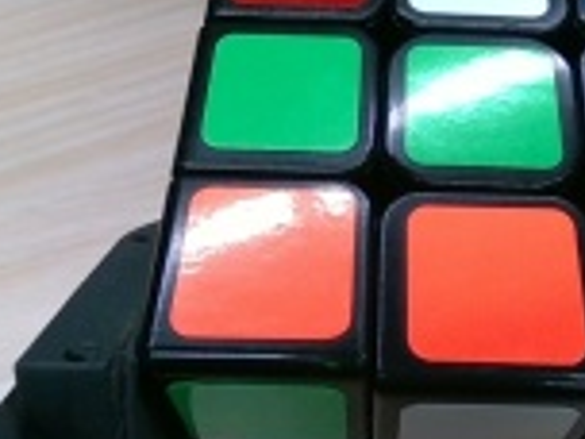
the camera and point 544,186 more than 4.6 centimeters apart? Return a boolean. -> true
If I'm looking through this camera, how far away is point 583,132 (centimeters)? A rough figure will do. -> 7 centimeters
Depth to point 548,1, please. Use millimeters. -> 79 millimeters
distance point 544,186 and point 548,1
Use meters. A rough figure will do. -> 0.02 meters
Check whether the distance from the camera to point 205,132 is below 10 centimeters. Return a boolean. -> true
